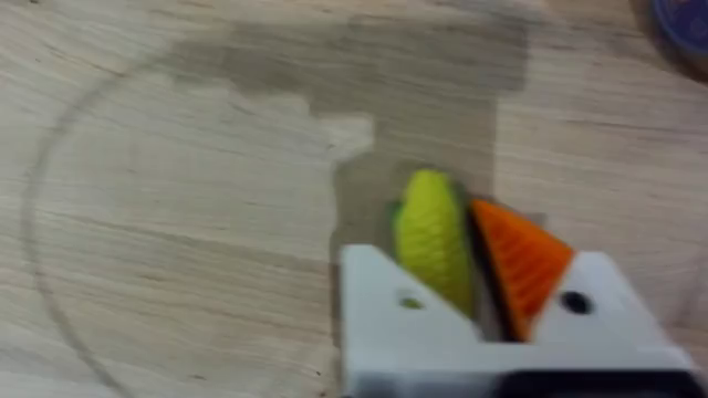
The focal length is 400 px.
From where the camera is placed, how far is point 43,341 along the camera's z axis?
211mm

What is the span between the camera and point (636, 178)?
20.1 centimetres

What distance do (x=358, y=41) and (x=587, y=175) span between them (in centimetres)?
13.0

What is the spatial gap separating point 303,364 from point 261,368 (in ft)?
0.074

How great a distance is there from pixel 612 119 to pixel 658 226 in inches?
2.42

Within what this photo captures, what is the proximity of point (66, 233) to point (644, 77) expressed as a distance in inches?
11.46

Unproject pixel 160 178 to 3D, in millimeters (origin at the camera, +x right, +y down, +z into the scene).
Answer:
(-92, -12, 196)

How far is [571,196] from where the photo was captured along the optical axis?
202 millimetres

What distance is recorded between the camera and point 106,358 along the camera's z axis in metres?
0.213

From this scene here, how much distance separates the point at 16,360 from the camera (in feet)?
0.696

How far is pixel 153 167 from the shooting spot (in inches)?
7.68

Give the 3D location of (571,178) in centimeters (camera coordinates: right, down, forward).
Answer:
(11.0, -1.2, 20.0)

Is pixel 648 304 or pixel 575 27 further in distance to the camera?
pixel 648 304

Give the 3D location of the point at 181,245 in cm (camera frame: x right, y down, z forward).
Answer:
(-8.5, 2.2, 20.3)

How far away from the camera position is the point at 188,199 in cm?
19.8

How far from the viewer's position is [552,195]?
202 millimetres

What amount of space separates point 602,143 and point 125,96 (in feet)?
0.754

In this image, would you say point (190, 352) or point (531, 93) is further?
point (190, 352)

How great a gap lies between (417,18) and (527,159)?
0.086 meters

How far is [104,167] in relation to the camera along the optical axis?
0.195 m
